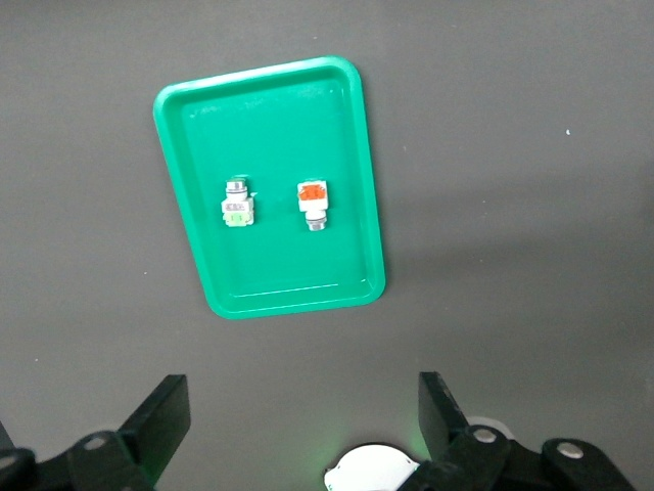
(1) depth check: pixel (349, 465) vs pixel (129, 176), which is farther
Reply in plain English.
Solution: Comparing how far pixel (349, 465) and pixel (129, 176) are from the camera, the farther is pixel (349, 465).
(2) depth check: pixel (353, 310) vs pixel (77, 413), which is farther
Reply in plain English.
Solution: Comparing how far pixel (353, 310) and pixel (77, 413) are from the camera, the farther is pixel (77, 413).
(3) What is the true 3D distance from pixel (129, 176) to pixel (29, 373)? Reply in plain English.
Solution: The distance from pixel (129, 176) to pixel (29, 373) is 42.3 cm.
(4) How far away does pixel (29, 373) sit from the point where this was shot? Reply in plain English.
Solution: From where the picture was taken, pixel (29, 373) is about 68.7 cm away.
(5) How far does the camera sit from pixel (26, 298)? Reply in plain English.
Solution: The z-distance from the camera to pixel (26, 298) is 63.3 cm.
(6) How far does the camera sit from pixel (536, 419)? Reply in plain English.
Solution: From the lens, pixel (536, 419) is about 66.4 cm away.
